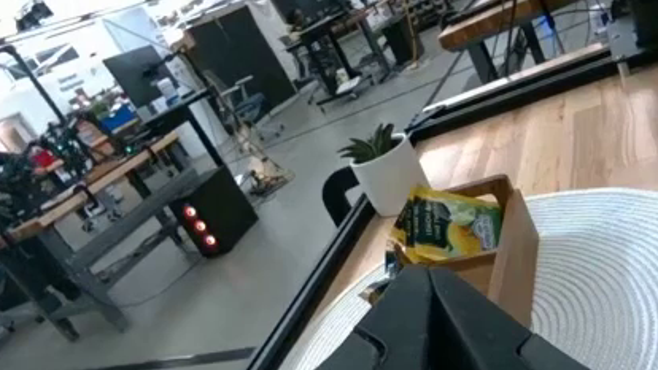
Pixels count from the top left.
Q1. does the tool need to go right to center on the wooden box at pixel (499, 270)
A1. Yep

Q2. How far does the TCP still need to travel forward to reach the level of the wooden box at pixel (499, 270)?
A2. 0.214 metres along the approach axis.

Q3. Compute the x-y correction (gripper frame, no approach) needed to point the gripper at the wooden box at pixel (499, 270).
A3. Shift 0.063 metres right and 0.104 metres down.

